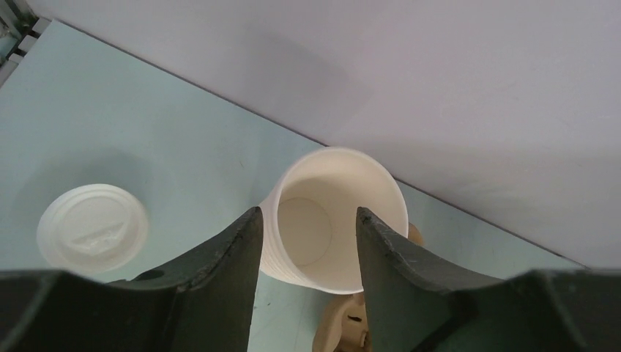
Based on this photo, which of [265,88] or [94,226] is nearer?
[94,226]

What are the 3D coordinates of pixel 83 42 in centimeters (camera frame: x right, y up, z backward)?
(-29.0, 17.2, -39.6)

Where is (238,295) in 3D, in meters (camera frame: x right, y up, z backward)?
(-0.023, -0.037, -0.098)

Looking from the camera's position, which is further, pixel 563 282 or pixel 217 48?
pixel 217 48

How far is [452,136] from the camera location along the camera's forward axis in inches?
14.71

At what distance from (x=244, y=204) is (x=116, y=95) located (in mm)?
214

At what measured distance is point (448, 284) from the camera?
0.061 m

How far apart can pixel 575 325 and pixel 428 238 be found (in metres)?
0.535

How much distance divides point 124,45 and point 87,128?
0.116 meters

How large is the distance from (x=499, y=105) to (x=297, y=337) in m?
0.365

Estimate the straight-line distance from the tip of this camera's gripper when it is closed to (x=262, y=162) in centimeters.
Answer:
31.2

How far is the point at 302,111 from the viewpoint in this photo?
422 mm

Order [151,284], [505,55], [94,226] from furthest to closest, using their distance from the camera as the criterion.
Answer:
[94,226]
[505,55]
[151,284]

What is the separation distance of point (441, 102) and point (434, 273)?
0.288 m

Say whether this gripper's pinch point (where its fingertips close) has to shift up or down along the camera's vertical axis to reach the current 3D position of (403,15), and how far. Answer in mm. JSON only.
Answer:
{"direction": "up", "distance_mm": 144}

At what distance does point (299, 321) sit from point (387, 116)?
0.292m

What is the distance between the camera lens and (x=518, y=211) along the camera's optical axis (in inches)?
20.13

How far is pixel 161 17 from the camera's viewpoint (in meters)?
0.331

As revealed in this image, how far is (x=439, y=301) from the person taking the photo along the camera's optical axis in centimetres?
5.1

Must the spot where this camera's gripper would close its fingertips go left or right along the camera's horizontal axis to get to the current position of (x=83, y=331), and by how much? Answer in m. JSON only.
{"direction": "left", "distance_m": 0.026}

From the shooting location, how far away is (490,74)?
0.271 meters

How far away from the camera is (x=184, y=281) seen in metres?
0.067

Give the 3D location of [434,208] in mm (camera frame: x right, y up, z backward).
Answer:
(215, -55, -550)

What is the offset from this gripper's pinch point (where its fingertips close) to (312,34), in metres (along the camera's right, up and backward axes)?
(0.002, 0.150, -0.141)

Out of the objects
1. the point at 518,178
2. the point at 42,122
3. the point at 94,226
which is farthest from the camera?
the point at 518,178

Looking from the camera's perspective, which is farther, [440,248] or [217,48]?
[440,248]

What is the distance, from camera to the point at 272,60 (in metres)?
0.342
